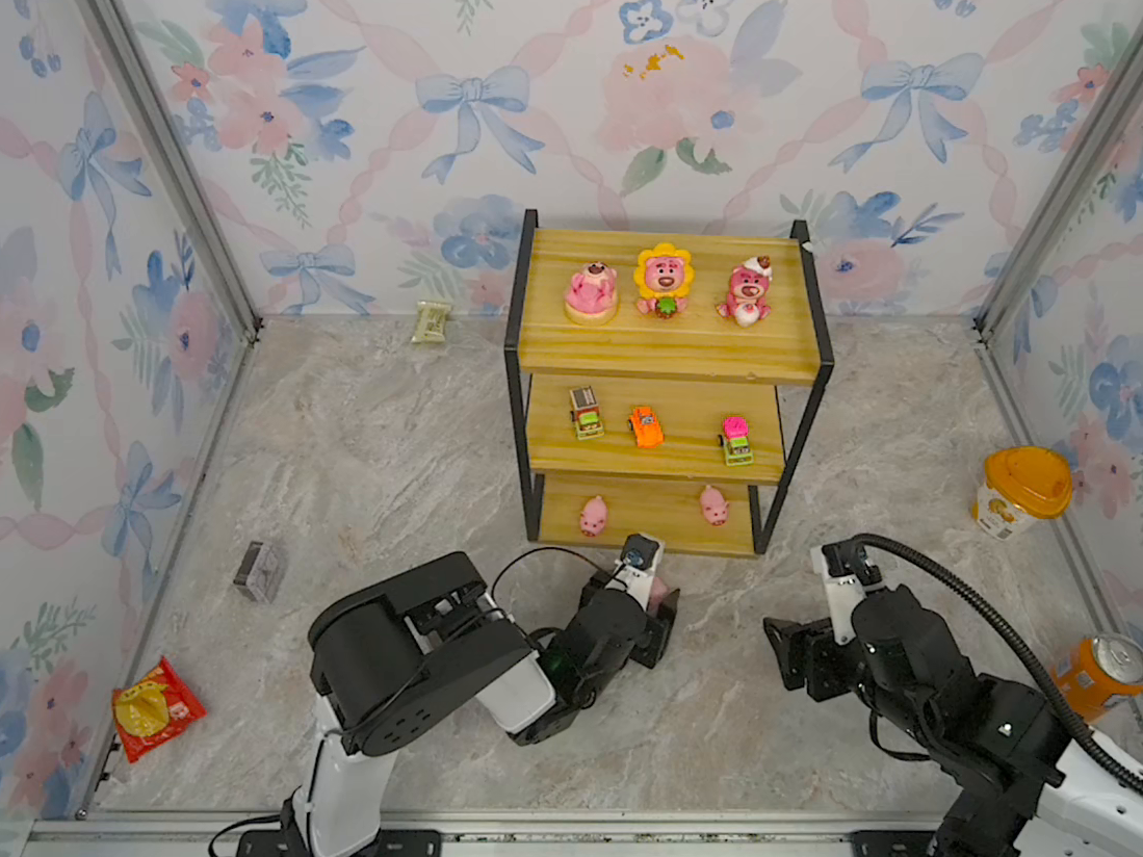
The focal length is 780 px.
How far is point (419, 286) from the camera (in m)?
1.211
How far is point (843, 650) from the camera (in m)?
0.711
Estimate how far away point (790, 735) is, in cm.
84.0
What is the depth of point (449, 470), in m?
1.058
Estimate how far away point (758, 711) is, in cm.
85.6
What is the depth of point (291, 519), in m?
1.007
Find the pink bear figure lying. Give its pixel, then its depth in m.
(747, 292), 0.716 m
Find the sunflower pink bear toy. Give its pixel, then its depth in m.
(664, 274), 0.721 m
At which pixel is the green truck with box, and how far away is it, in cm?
(583, 403), 85.5 cm
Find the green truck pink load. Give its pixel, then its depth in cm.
(736, 438), 83.5 cm
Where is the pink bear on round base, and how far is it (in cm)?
(594, 296), 72.8 cm
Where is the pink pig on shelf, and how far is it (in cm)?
(715, 510), 97.6 cm
